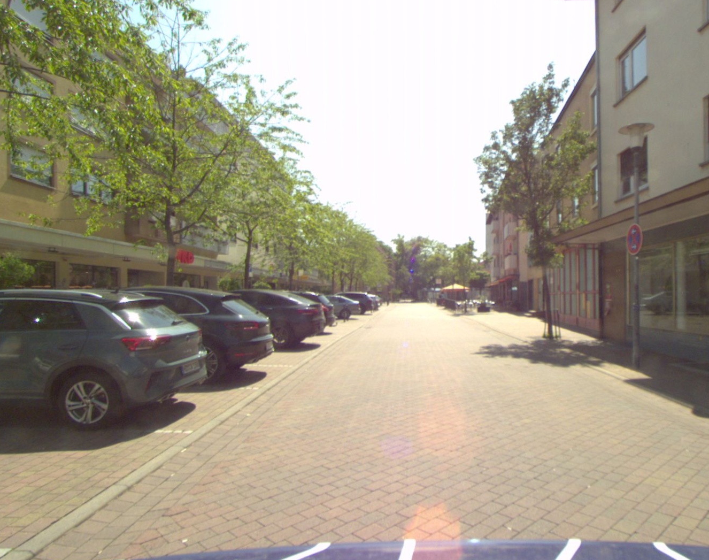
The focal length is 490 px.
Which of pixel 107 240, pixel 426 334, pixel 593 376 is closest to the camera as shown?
pixel 593 376

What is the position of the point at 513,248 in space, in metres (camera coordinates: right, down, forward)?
(15.31, -2.90, 44.44)

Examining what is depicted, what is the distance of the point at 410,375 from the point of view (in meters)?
9.57

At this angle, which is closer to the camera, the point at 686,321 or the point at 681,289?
the point at 681,289

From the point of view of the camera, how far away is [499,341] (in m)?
15.9

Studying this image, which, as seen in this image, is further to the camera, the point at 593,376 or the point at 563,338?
the point at 563,338

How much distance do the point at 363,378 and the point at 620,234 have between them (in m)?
7.86

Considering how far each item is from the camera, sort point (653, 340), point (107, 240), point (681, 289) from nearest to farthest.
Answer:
1. point (681, 289)
2. point (653, 340)
3. point (107, 240)

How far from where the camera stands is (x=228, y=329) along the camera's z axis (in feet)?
27.4

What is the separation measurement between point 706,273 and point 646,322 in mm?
3375

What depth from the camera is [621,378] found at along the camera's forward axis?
8581mm

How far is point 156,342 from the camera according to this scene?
19.6ft

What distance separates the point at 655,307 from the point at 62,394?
12.6 meters

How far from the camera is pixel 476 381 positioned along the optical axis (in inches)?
343

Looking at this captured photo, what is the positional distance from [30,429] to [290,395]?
348 centimetres

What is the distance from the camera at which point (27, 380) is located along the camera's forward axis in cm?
569

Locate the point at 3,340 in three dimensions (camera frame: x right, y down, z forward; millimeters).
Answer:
(-3767, 686, 5823)

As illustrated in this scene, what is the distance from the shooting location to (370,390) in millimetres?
8295

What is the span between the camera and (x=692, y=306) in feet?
40.7

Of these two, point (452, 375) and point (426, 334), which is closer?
point (452, 375)

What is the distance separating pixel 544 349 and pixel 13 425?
1163 cm

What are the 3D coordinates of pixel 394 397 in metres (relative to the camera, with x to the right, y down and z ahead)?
(0.71, 1.87, 7.66)

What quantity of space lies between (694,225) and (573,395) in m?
5.36
